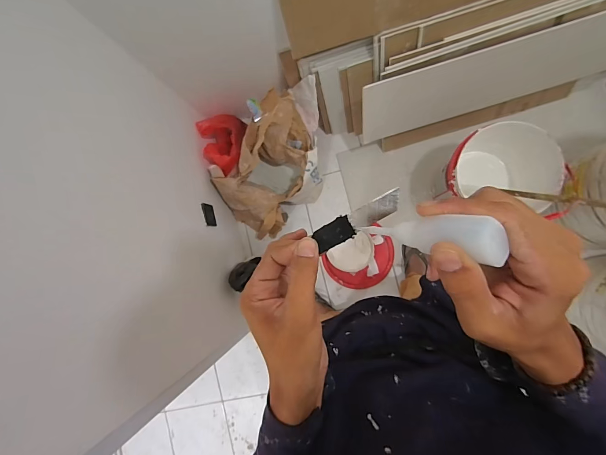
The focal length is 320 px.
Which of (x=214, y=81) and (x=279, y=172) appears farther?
(x=279, y=172)

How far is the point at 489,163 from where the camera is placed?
125.2cm

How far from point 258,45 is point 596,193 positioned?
49.77 inches

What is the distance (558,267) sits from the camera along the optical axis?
0.17 metres

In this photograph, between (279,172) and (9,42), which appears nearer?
(9,42)

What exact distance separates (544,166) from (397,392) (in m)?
1.03

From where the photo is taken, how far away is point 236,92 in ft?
4.38

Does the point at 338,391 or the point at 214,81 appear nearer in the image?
the point at 338,391

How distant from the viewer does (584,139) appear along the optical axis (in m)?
1.34

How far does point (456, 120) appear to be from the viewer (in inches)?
54.31

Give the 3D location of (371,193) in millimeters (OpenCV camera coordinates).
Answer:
(308, -154, 1449)

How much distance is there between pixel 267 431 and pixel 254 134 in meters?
1.08

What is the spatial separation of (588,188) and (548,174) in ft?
0.50

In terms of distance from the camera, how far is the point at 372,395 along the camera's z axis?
1.062 feet

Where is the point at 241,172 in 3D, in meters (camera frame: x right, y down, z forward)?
(-0.238, -0.214, 1.222)

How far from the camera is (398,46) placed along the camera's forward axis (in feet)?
3.45

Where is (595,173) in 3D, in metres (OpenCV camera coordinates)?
(0.920, -0.170, 1.016)

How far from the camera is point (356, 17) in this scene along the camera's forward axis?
1.01 m

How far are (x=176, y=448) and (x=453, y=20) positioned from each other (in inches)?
85.81

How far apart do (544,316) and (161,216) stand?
86.6 cm

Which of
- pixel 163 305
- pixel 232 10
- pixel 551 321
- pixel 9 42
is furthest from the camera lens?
pixel 232 10

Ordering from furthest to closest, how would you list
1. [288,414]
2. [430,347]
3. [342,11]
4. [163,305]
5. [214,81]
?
[214,81] > [342,11] > [163,305] > [430,347] > [288,414]

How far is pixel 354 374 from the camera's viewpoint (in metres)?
0.37
